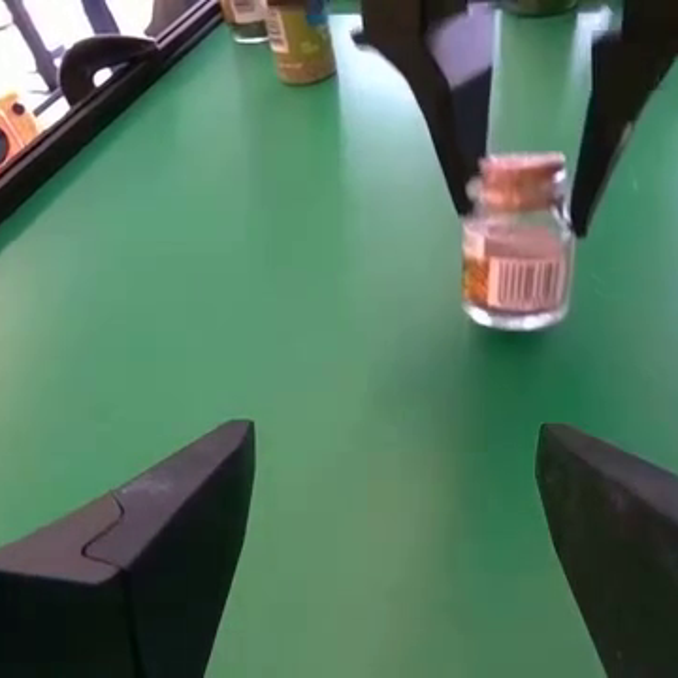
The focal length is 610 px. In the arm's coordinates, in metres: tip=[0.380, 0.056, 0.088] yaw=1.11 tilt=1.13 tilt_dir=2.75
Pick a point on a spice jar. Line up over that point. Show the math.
Spice jar: at (518, 242)
Spot straight below the gripper: (432, 637)
Offset right in the picture ≈ 0.045 m
Offset up in the picture ≈ 0.108 m
Picture right, in the arm's axes = (cos(yaw), sin(yaw)) = (cos(1.11), sin(1.11)) = (0.445, 0.896)
Picture up, in the arm's axes = (-sin(yaw), cos(yaw)) = (-0.896, 0.445)
Move = offset right × picture right + offset up × picture up = 0.045 × (0.445, 0.896) + 0.108 × (-0.896, 0.445) = (-0.077, 0.088) m
Target = tip + move = (0.380, 0.056) + (-0.077, 0.088) = (0.303, 0.144) m
Distance to move = √((-0.077)² + 0.088²) = 0.117 m
Lined up before the move (within 0.02 m)? 0.117 ≥ 0.02, so no
